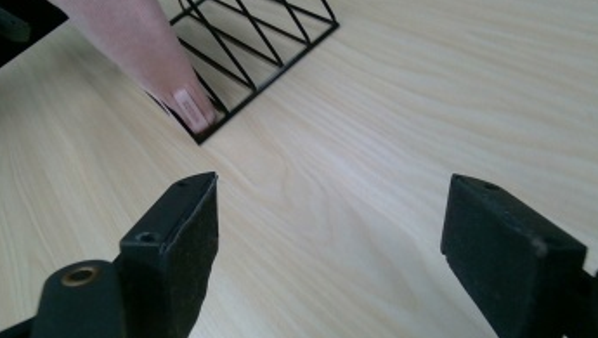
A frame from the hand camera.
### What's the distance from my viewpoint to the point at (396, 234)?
Roughly 21.2 cm from the viewpoint.

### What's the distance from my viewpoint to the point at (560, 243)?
Roughly 6.6 cm from the viewpoint.

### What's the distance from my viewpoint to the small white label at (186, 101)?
Roughly 27.8 cm from the viewpoint.

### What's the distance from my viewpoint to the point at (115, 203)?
Roughly 29.2 cm from the viewpoint.

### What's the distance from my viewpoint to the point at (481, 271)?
Roughly 8.4 cm from the viewpoint.

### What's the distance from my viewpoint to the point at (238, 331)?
Roughly 20.8 cm from the viewpoint.

